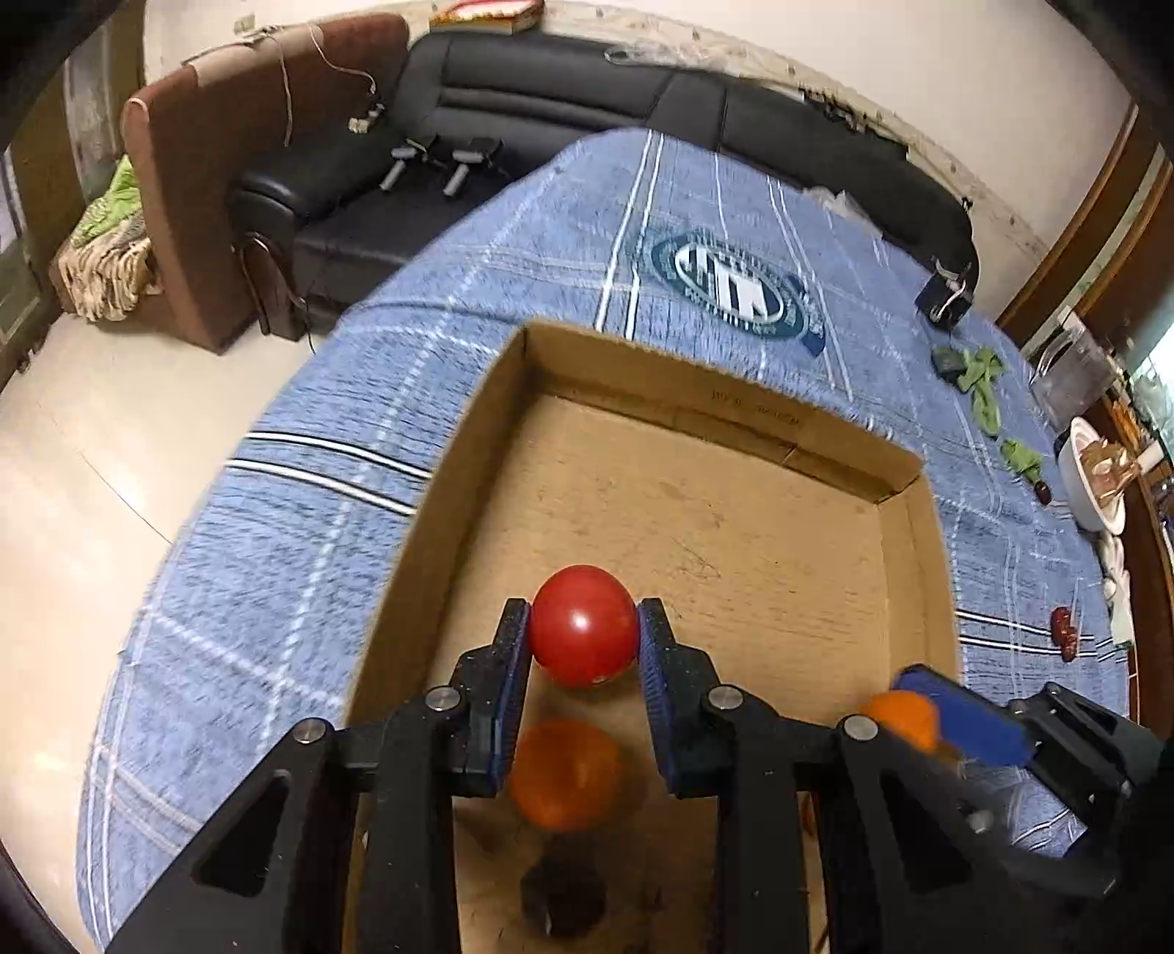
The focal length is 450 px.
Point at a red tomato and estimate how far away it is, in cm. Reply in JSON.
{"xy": [582, 624], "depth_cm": 10.7}
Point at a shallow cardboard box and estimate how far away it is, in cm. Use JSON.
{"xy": [734, 434], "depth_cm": 19.2}
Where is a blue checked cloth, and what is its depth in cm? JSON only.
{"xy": [469, 309], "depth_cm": 20.3}
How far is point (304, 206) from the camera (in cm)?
75.3
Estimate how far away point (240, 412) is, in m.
0.989
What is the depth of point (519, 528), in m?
0.161
